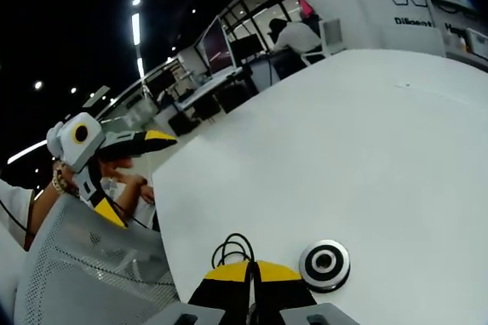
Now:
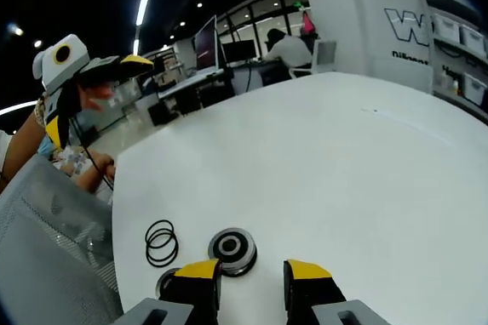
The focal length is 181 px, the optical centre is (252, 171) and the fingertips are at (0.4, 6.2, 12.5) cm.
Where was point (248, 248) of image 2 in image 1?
[343, 263]
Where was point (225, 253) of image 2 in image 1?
[320, 271]
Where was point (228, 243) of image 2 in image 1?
[322, 259]
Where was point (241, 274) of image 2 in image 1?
[334, 289]
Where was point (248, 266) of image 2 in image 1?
[342, 281]
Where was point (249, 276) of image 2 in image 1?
[341, 290]
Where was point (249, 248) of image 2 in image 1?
[344, 263]
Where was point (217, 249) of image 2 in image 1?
[310, 267]
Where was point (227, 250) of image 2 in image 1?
[322, 267]
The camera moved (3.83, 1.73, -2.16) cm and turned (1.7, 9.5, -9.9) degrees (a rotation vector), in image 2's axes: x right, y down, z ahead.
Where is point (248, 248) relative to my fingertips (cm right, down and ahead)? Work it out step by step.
In image 1: (343, 263)
Lens distortion: too large to triangulate
Depth ≈ 13.9 cm
Right of the camera ≈ -0.4 cm
Down from the camera ≈ 6.4 cm
From the fingertips = (right, down, depth) - fingertips = (-0.4, 6.4, 13.9) - (0.4, 6.2, 12.5) = (-0.8, 0.2, 1.4) cm
Between the fingers? maybe
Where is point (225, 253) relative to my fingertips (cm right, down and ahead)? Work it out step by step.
In image 1: (320, 271)
Lens distortion: too large to triangulate
Depth ≈ 13.6 cm
Right of the camera ≈ -2.3 cm
Down from the camera ≈ 6.8 cm
From the fingertips = (right, down, depth) - fingertips = (-2.3, 6.8, 13.6) - (0.4, 6.2, 12.5) = (-2.7, 0.6, 1.1) cm
Between the fingers? maybe
